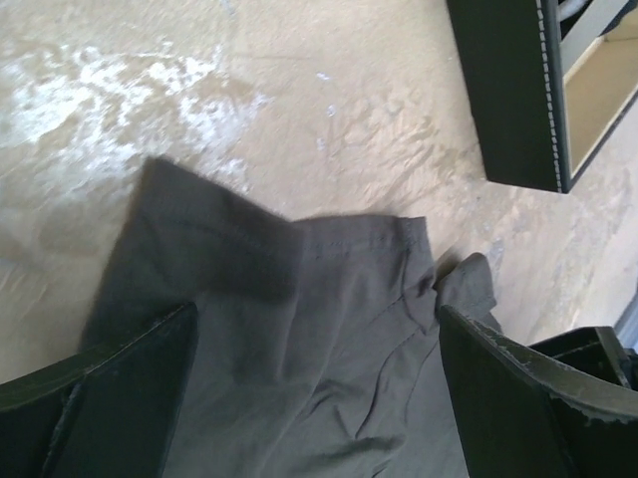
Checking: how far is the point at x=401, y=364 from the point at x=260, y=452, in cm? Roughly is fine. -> Approx. 9 centimetres.
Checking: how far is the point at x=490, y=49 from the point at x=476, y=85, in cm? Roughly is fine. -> Approx. 2 centimetres.
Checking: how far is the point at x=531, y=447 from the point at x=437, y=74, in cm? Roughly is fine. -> Approx. 18 centimetres.
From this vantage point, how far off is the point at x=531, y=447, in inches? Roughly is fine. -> Approx. 3 inches.
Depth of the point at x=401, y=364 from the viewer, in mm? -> Approx. 241 millimetres.
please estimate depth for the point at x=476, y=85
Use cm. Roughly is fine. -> Approx. 22 centimetres.
